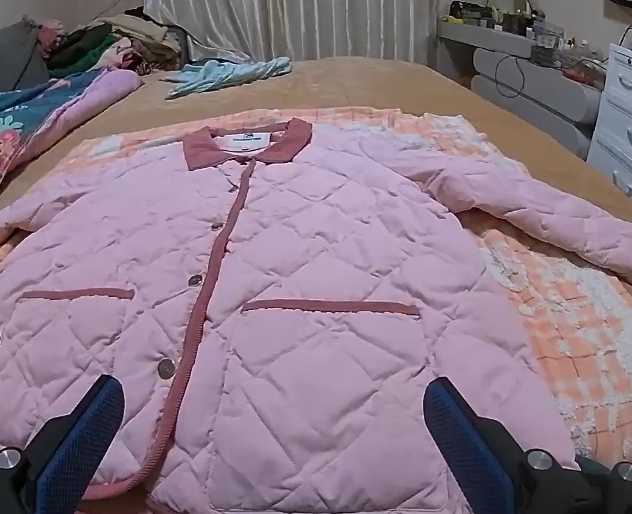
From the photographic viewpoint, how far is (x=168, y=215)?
1.415 ft

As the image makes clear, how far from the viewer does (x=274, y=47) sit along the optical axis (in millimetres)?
2556

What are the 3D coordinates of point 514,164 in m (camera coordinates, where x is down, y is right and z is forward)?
(-0.170, 0.365, 0.594)

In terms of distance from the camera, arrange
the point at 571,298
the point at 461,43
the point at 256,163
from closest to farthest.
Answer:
the point at 571,298
the point at 256,163
the point at 461,43

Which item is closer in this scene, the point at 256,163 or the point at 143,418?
the point at 143,418

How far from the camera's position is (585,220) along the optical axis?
0.419 metres

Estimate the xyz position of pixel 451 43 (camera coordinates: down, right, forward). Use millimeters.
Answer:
(-1741, 1152, 2519)

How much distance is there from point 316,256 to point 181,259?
134mm

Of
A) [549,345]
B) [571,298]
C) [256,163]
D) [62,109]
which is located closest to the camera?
[549,345]

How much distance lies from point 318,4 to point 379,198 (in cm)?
267.8

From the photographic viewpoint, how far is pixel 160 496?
183mm

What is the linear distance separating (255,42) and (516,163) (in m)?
2.560

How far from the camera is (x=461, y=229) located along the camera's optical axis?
15.05 inches

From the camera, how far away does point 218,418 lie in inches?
8.47

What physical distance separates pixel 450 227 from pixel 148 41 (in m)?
2.421

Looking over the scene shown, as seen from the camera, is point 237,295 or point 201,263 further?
point 201,263

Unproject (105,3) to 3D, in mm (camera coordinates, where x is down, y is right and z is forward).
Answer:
(-2123, -1626, 2131)

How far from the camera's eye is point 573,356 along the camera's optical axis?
27.3 cm

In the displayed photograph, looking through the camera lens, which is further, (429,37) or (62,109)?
(429,37)

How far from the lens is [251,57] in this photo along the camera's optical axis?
255.6 cm

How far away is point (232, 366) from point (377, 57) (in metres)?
2.991

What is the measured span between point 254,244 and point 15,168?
907 mm

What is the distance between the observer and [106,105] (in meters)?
1.202
